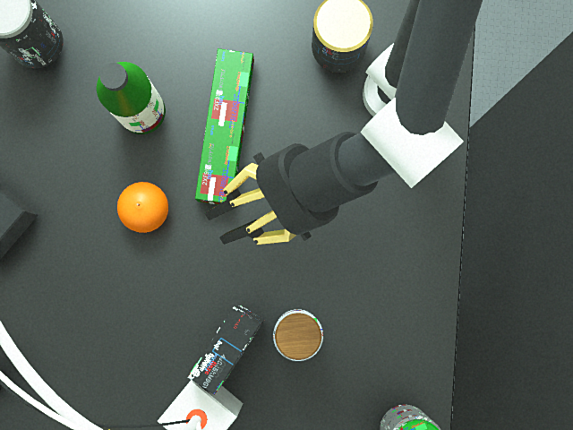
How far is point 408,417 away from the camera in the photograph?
3.428ft

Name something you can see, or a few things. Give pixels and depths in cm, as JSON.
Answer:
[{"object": "box", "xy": [225, 124], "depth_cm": 115.3}, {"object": "jar", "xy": [297, 335], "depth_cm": 104.5}]

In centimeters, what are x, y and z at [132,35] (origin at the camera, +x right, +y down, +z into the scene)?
(-21.1, -24.5, 120.5)

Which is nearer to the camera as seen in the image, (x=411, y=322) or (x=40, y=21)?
(x=40, y=21)

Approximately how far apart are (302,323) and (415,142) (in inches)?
14.99

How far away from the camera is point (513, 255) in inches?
62.43

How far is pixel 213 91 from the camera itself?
115.8 centimetres

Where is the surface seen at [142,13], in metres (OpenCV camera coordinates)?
(-0.197, -0.275, 1.208)

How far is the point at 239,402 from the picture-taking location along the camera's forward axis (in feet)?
3.744

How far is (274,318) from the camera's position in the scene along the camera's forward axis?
1.169 m

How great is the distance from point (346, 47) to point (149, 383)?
505 mm

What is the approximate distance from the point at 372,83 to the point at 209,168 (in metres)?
0.241

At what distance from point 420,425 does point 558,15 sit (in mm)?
1407

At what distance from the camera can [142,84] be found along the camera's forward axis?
104.8cm

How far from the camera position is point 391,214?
46.50 inches

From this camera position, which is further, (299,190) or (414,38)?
(299,190)

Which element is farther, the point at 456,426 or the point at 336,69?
the point at 456,426

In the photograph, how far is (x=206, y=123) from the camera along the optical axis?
115.5cm
